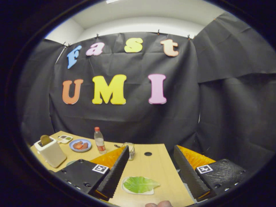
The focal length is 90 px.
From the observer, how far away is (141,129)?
866 mm

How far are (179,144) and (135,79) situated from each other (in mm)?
875

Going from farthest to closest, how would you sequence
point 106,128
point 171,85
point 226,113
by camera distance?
point 106,128, point 171,85, point 226,113

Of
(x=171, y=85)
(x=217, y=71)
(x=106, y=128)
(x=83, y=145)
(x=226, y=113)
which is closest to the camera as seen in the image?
(x=226, y=113)

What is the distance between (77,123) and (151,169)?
916mm

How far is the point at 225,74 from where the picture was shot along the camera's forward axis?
1.233ft

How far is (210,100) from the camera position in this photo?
0.581 meters

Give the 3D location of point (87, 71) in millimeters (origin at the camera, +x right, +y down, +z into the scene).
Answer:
(-583, -410, 860)

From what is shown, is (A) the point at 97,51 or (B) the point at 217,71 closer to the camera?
(B) the point at 217,71

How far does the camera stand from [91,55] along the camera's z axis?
84.3cm

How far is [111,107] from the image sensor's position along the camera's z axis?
872 mm

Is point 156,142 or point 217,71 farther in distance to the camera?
point 156,142

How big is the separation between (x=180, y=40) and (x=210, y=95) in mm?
809

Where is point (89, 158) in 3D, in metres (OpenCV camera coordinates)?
(-0.366, 0.426, 0.463)

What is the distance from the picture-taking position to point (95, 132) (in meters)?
0.537

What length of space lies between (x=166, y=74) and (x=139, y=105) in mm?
421

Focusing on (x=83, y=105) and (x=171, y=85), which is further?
(x=83, y=105)

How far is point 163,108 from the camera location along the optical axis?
2.760 feet

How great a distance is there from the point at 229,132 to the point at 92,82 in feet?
4.227

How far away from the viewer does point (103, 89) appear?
870 millimetres

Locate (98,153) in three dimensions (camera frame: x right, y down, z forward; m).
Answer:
(-0.322, 0.416, 0.546)

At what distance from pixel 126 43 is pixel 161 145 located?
1.224m

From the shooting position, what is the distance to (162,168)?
0.384 metres
